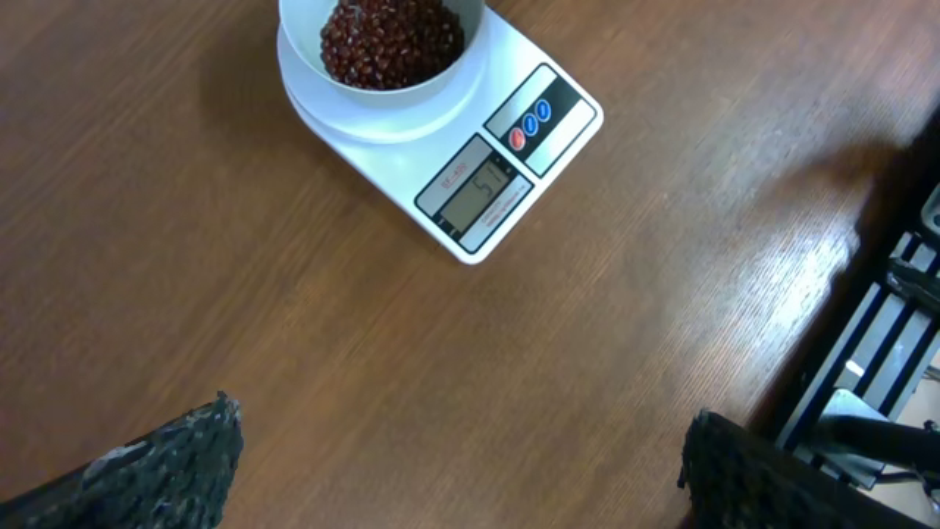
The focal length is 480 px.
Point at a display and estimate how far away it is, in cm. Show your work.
Location: (488, 182)
Endpoints: (451, 223), (500, 168)
Size in the image = sqrt((500 - 451)^2 + (223 - 168)^2) = 74 px
True size ≈ 5.2 cm
Distance = focal length * true size / size in the image = 480 * 5.2 / 74 = 33.7 cm
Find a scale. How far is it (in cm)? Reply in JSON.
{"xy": [464, 153], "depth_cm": 33.1}
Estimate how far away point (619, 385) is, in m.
0.333
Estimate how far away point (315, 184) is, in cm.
34.6
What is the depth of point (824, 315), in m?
0.349
